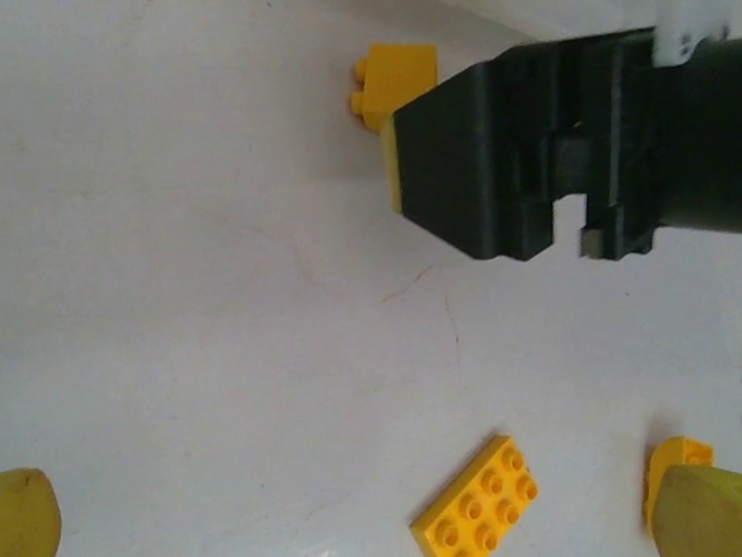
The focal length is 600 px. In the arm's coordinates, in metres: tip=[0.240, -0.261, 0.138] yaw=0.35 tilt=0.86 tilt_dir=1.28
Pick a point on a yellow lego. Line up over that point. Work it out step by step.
Yellow lego: pixel (462, 527)
Spot straight below the gripper: (137, 450)
Offset right in the picture ≈ 0.132 m
Offset up in the picture ≈ -0.038 m
Picture right, in the arm's axes = (cos(yaw), sin(yaw)) = (cos(0.35), sin(0.35)) = (0.939, 0.343)
Picture up, in the arm's axes = (-sin(yaw), cos(yaw)) = (-0.343, 0.939)
Move = offset right · picture right + offset up · picture up = 0.132 · (0.939, 0.343) + (-0.038) · (-0.343, 0.939) = (0.137, 0.010) m
Target = tip + move = (0.240, -0.261) + (0.137, 0.010) = (0.377, -0.251) m
Distance to move = √(0.137² + 0.010²) = 0.137 m
Lined up already (within 0.02 m)? 0.137 ≥ 0.02, so no
